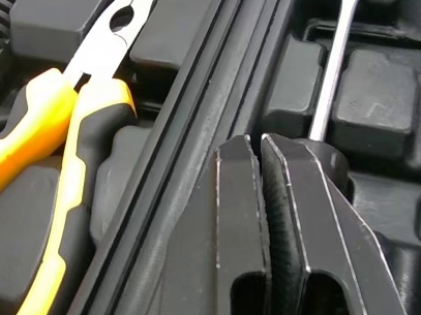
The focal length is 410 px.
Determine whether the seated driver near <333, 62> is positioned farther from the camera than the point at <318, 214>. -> Yes.
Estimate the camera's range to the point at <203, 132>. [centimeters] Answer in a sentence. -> The point at <203, 132> is at a depth of 11.1 cm.
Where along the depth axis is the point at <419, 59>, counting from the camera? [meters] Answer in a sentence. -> Along the camera's viewing axis, the point at <419, 59> is 0.132 m out.
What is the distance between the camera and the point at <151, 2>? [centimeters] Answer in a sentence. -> Measured from the camera, the point at <151, 2> is 14.7 cm away.
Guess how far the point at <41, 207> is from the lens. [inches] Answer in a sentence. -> Along the camera's viewing axis, the point at <41, 207> is 4.6 in out.
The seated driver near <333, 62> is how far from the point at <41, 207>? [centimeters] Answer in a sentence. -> The real-world distance between the point at <41, 207> and the seated driver near <333, 62> is approximately 9.6 cm.
